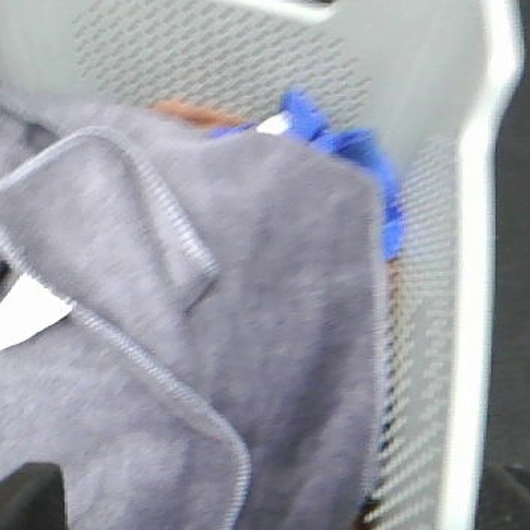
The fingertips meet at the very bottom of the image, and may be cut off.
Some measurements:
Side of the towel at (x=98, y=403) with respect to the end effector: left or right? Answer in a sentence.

That's left.

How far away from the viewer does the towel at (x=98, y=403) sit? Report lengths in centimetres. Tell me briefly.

Looks like 33.9 centimetres.

